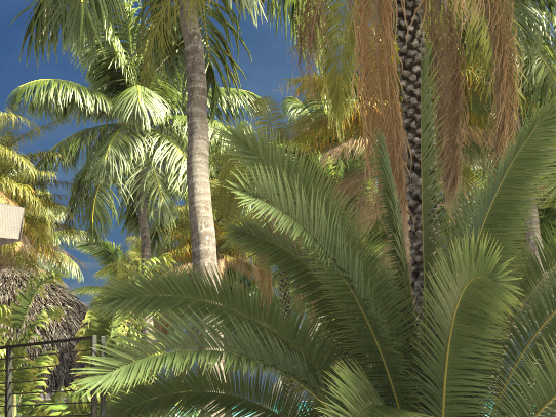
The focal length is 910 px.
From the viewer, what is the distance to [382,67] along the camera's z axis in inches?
332

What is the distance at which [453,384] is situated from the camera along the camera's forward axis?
5.64 m

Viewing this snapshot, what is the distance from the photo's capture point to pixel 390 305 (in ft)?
21.2

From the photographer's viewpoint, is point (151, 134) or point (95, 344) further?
point (151, 134)

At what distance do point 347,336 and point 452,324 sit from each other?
122 centimetres

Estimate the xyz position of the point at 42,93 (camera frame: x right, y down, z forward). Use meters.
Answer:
(-7.52, -3.67, 29.43)

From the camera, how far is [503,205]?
567 cm

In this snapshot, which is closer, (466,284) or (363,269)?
(466,284)

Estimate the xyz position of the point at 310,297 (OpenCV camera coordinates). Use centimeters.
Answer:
(26, 71, 719)

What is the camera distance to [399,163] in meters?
8.27

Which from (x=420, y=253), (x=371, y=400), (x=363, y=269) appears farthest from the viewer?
(x=420, y=253)

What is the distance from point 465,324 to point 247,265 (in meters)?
30.8

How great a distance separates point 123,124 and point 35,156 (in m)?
3.15

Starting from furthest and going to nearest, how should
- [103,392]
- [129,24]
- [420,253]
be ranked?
[129,24] > [420,253] > [103,392]

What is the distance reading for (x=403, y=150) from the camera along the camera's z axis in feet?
66.5

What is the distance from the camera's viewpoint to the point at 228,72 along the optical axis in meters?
16.6

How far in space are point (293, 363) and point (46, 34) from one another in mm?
11236

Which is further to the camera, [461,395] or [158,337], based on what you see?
[461,395]

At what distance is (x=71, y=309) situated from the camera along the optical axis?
83.6ft

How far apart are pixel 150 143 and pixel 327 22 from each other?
1926 centimetres

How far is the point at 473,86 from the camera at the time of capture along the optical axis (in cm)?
2058

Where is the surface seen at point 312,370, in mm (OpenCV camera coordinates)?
(244, 1148, 6425)

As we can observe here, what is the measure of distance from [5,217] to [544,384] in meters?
3.52
